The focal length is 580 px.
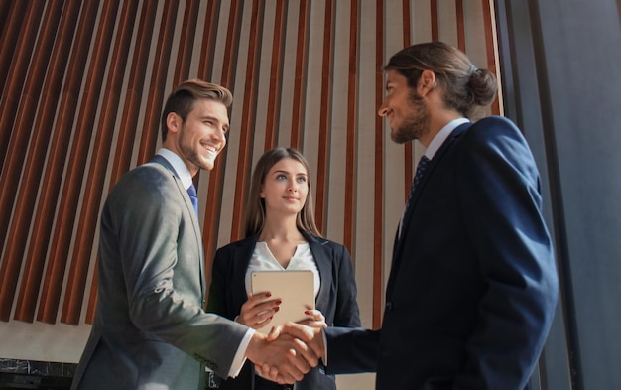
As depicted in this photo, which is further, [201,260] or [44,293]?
[44,293]

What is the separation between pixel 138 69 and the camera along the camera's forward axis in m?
4.38

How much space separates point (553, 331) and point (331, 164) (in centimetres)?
190

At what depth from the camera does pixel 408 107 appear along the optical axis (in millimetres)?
1518

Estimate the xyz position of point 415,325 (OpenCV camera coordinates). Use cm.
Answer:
(21, 26, 115)

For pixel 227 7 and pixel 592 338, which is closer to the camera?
pixel 592 338

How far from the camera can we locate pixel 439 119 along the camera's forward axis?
1.47 metres

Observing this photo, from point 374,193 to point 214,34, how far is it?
5.96 ft

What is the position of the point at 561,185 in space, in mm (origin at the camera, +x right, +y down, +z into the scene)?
(873, -34, 2018)

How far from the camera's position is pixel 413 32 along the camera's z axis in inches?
158

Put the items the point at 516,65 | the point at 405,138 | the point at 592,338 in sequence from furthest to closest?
the point at 516,65, the point at 592,338, the point at 405,138

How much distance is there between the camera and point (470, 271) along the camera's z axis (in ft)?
3.73

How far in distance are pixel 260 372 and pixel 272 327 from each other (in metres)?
0.13

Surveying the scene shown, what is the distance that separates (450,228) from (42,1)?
184 inches

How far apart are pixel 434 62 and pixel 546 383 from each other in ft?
4.77

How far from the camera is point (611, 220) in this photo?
1.88 m

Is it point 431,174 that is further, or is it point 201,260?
point 201,260

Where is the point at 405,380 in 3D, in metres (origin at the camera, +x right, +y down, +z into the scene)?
(0.18, 0.36, 1.12)

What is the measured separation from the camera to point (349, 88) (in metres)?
3.99

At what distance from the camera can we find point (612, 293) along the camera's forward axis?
1.84 meters

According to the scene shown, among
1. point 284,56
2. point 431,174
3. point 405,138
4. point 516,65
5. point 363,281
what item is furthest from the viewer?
point 284,56

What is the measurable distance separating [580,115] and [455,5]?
2113 mm

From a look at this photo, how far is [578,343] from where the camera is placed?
1.87 meters
